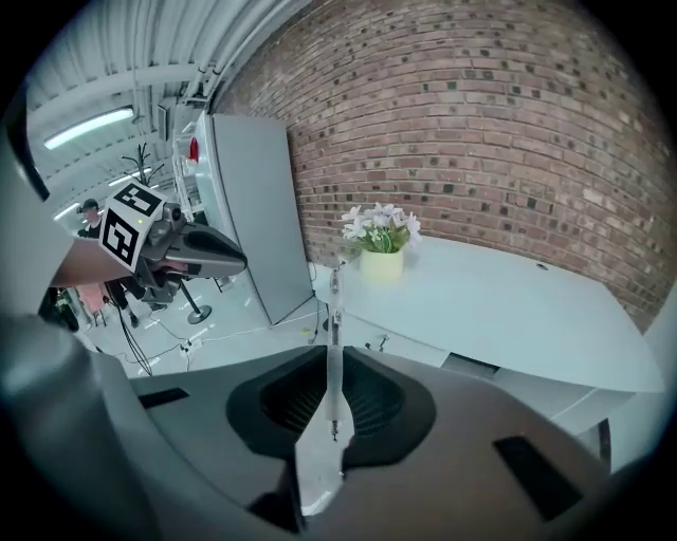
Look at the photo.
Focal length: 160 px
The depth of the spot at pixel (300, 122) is 87.9 cm.
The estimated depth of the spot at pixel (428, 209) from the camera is 70.4 cm.
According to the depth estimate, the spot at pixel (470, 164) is 49.6 cm from the camera.
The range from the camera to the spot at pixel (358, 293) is 40.6 cm.
